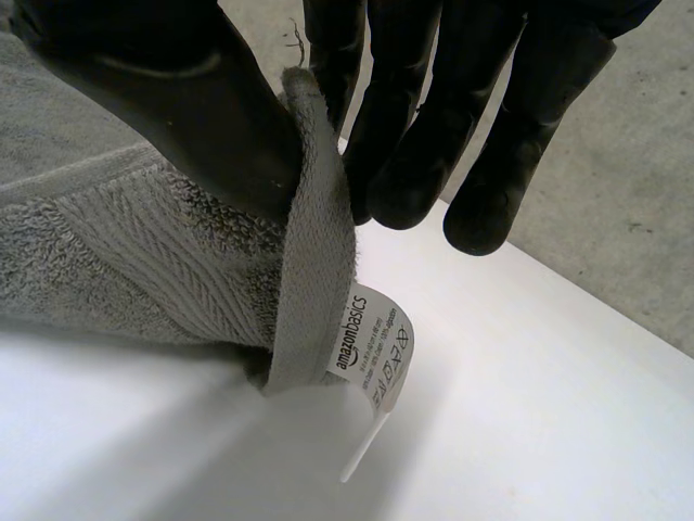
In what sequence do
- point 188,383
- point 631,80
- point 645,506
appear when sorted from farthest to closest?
point 631,80, point 645,506, point 188,383

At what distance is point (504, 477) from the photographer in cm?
21.8

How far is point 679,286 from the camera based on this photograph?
54.5cm

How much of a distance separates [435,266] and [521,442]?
0.693 feet

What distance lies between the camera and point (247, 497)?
0.15 metres

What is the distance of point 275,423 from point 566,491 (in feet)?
0.54

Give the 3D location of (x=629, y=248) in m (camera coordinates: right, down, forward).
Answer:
(0.380, -0.012, 0.563)

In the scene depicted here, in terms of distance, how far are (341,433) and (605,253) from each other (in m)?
0.53

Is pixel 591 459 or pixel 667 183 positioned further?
pixel 667 183

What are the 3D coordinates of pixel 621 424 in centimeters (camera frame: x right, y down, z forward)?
(20.7, 12.5, 31.4)

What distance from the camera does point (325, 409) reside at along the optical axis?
20.1 cm

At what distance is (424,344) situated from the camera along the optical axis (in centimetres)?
29.3

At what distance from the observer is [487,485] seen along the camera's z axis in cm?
20.9

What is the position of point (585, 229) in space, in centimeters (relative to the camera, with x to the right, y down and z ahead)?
(33.2, -3.8, 58.4)

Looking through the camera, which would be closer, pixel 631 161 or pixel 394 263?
pixel 394 263

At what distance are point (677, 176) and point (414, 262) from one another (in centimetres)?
37.3

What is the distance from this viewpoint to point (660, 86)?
51.2 centimetres

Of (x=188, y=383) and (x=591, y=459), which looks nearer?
(x=188, y=383)

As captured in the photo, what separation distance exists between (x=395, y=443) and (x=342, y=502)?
4.6cm

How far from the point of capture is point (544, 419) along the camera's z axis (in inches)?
10.83

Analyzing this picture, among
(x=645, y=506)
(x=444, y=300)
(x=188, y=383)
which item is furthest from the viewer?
(x=444, y=300)

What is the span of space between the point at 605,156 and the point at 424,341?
42.9 cm

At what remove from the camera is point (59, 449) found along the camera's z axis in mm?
141
